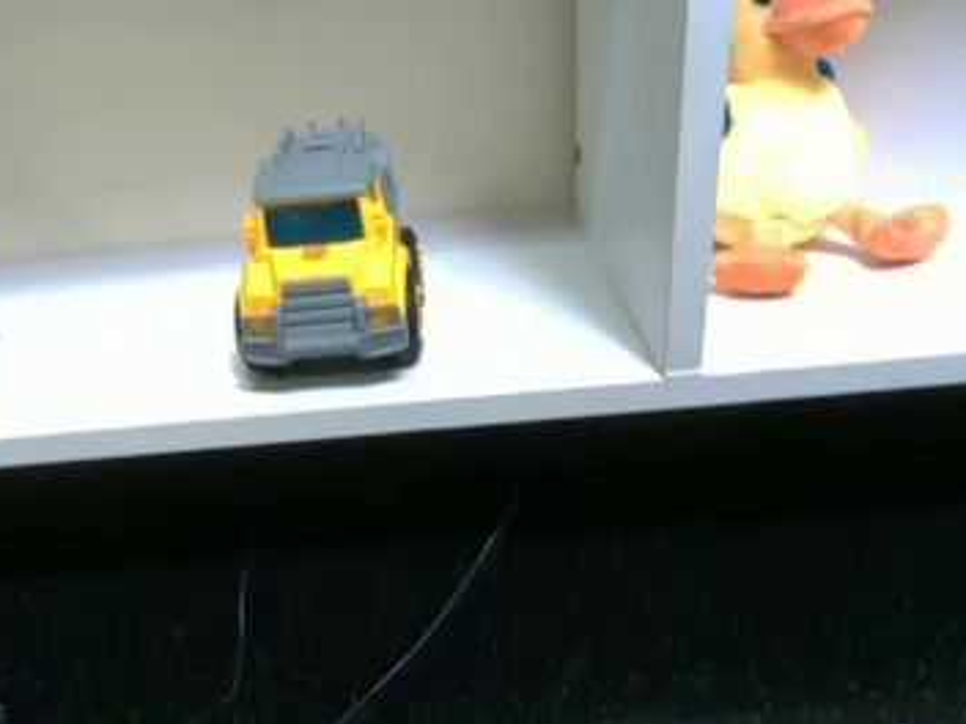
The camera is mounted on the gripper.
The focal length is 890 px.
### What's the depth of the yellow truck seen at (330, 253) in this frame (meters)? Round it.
The yellow truck seen at (330, 253) sits about 0.31 meters away.

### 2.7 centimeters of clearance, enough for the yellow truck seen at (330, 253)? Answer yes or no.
no

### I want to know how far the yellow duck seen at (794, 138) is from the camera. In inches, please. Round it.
Around 14 inches.

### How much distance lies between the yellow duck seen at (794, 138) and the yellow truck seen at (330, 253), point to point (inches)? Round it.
It comes to 7 inches.

